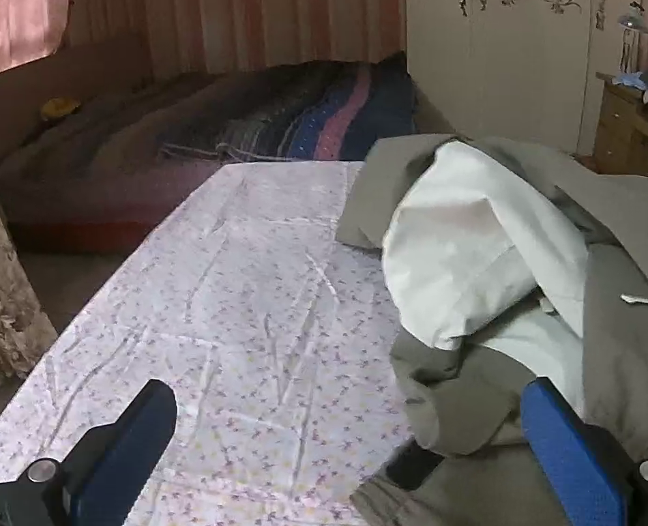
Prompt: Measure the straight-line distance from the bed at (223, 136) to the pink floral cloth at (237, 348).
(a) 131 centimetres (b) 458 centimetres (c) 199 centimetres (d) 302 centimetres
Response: a

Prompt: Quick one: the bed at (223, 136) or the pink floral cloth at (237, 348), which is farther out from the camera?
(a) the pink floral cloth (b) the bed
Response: b

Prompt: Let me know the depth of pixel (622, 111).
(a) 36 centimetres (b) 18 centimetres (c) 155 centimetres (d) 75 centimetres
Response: c

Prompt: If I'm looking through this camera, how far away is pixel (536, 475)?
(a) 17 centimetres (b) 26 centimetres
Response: a

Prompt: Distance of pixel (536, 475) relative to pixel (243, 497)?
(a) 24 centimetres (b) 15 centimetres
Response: b

